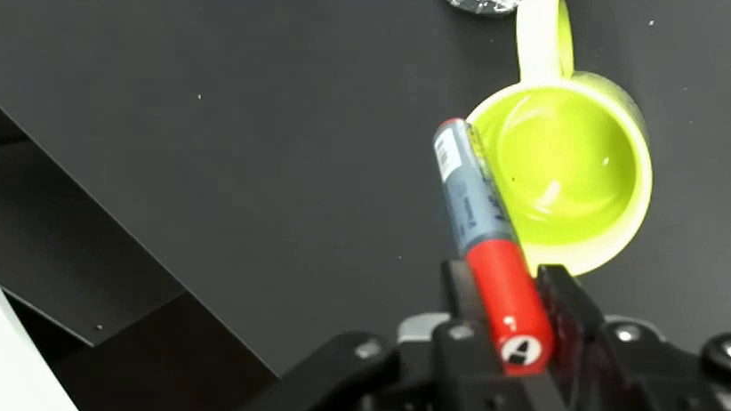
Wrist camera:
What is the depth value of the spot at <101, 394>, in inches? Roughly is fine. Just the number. 39
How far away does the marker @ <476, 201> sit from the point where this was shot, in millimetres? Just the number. 195
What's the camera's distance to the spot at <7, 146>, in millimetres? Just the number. 1128
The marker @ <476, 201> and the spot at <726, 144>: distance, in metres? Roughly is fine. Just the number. 0.21
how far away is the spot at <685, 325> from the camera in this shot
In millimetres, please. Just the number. 367
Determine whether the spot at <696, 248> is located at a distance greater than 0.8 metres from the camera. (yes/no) No
